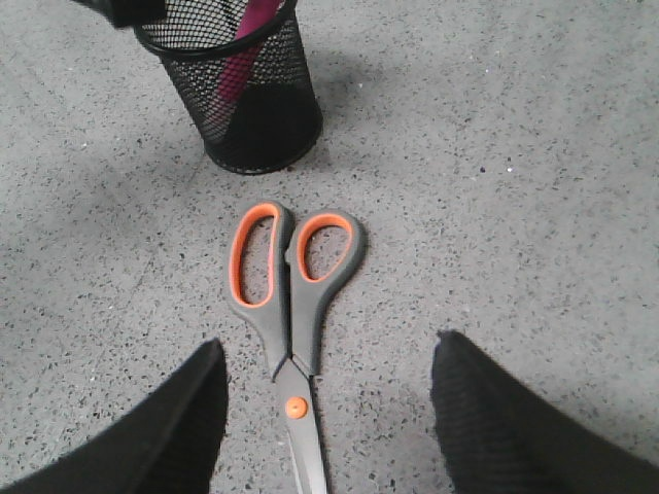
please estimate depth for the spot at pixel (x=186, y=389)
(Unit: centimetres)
8.9 centimetres.
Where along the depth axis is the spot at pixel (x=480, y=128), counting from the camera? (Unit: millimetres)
315 millimetres.
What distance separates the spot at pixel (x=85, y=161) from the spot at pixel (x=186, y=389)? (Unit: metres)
0.314 metres.
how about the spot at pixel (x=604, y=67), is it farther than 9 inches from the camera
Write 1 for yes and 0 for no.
1
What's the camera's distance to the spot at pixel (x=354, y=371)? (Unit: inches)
9.6 inches.
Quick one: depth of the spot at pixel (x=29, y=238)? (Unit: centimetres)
32.4 centimetres.
